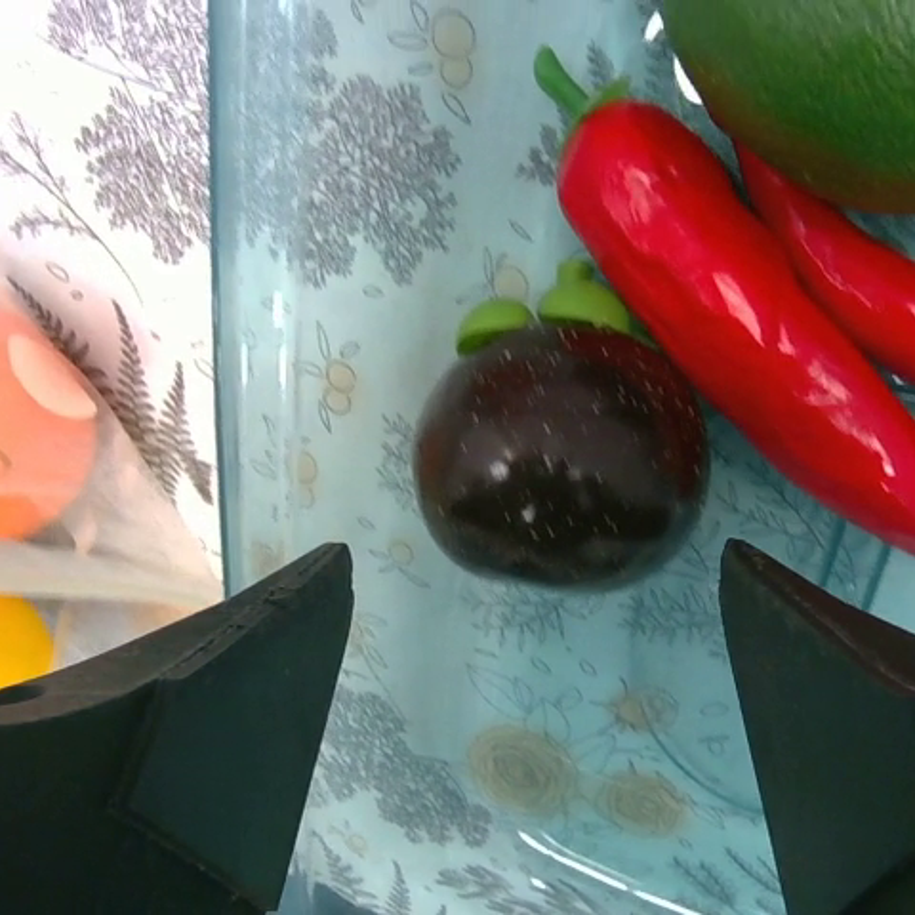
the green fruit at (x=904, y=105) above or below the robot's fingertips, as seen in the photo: Above.
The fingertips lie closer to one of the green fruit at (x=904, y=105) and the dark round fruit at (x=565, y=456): the dark round fruit.
